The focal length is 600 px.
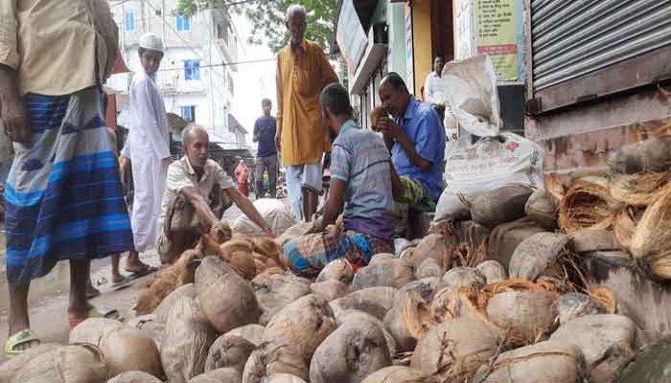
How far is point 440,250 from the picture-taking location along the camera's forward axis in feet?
12.4

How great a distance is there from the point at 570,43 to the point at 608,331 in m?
2.80

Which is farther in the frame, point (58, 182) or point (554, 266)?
point (58, 182)

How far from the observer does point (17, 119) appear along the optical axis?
11.0ft

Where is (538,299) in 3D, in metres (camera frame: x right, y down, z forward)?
(0.74, 0.39, 2.18)

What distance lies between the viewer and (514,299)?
217 cm

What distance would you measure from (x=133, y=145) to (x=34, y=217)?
2.59m

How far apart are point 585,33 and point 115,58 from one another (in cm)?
314

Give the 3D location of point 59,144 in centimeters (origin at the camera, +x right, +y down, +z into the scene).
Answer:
(-164, -28, 357)

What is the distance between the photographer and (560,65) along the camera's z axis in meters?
4.32

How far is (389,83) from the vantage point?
5445 mm

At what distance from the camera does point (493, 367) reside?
1683 millimetres

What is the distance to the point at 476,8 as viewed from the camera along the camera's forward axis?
5.74 m

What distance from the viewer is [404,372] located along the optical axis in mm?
1748

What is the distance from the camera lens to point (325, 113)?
4785mm

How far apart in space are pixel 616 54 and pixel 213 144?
28.8m

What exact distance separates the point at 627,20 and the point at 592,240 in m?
1.55

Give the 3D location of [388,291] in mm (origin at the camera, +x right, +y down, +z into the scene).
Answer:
(256, 482, 2885)

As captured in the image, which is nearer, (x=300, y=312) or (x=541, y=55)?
(x=300, y=312)

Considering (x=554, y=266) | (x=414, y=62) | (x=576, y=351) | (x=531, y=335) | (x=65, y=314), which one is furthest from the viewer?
(x=414, y=62)

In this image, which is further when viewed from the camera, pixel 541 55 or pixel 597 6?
pixel 541 55

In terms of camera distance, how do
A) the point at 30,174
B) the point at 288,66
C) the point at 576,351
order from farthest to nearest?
the point at 288,66
the point at 30,174
the point at 576,351

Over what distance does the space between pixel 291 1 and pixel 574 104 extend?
16.0m
